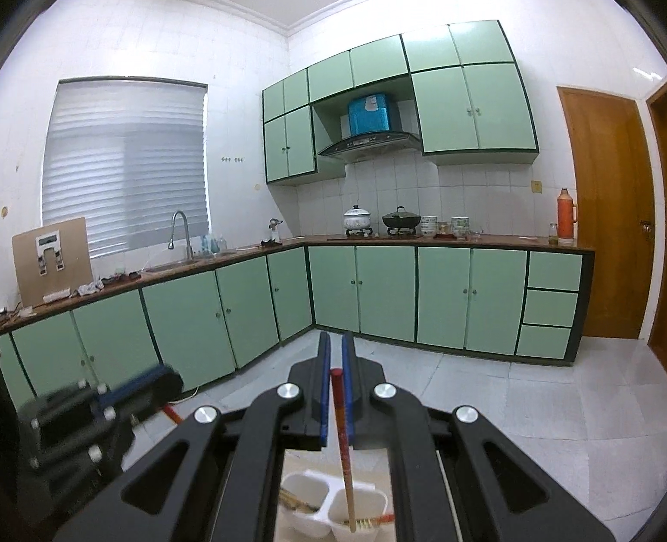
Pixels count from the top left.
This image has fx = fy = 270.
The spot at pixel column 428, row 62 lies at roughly 1.33 meters from the camera.
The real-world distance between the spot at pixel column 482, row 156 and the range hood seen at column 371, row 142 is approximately 0.80 meters.
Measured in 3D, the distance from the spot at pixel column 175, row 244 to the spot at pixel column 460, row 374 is 2.20 meters.
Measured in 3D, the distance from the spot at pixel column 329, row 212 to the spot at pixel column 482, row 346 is 1.89 meters.
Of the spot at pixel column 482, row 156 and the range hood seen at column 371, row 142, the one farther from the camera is the range hood seen at column 371, row 142.
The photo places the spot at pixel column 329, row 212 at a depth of 2.65 meters.
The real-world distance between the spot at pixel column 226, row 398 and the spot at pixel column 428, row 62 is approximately 2.59 meters.
